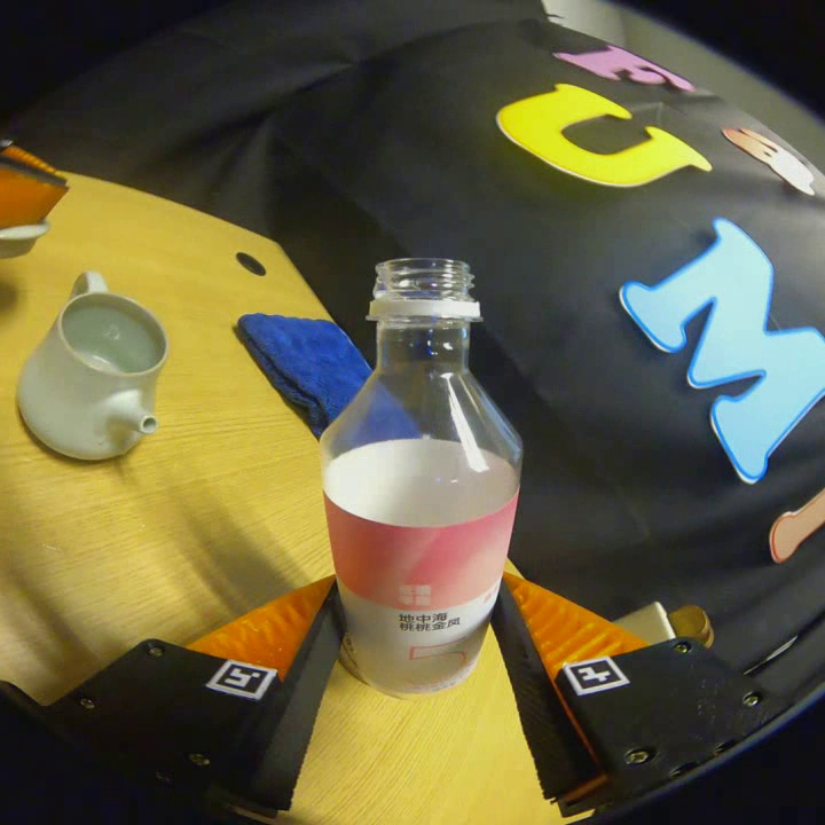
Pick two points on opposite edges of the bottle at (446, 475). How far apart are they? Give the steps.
Actual size ≈ 5.0 cm
Opposite edges: (323, 484), (519, 470)
Size in the image = √((519 − 323)² + (484 − 470)²) = 196 px
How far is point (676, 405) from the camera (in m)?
0.397
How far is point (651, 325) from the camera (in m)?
0.393
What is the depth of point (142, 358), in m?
0.162
